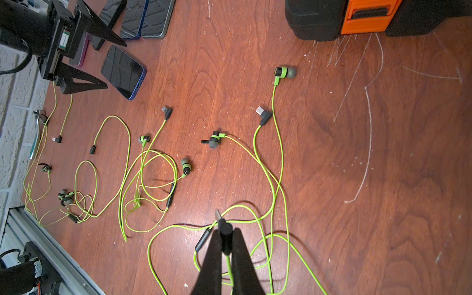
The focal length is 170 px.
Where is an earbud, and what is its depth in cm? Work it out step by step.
Position in the image: (284, 72)
Edges: (275, 75), (293, 77)
Size in pixels = sqrt((293 - 275)^2 + (77 - 75)^2) = 18 px
True size: about 2.2 cm
Distance from the camera = focal length * true size / size in pixels = 170 * 2.2 / 18 = 20.8 cm
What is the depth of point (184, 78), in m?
0.283
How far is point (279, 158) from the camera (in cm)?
19.8
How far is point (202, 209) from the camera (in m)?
0.236
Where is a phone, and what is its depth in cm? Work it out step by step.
Position in the image: (122, 70)
Edges: (112, 85), (133, 58)
Size in pixels = sqrt((133 - 112)^2 + (85 - 58)^2) = 34 px
True size: about 7.4 cm
Distance from the camera = focal length * true size / size in pixels = 170 * 7.4 / 34 = 37.0 cm
